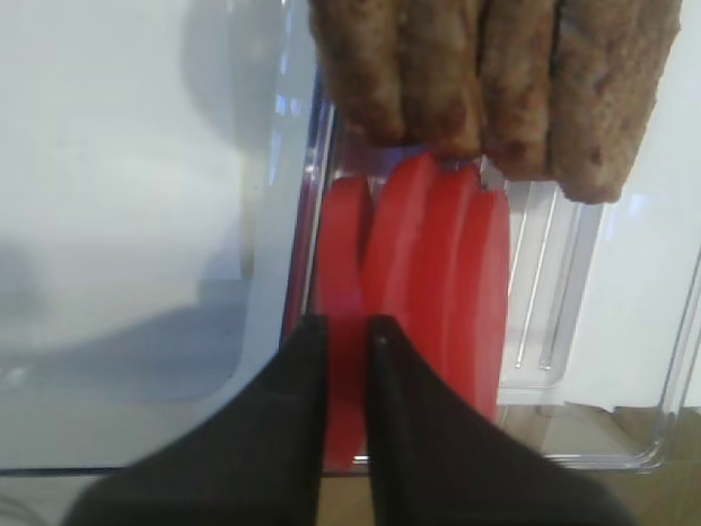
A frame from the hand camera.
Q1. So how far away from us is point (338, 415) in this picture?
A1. 118 mm

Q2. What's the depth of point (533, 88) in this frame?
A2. 133 mm

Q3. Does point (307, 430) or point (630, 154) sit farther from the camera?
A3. point (630, 154)

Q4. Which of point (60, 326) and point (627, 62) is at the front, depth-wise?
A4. point (627, 62)

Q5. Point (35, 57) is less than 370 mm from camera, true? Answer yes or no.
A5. yes

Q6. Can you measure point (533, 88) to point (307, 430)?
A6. 100 mm

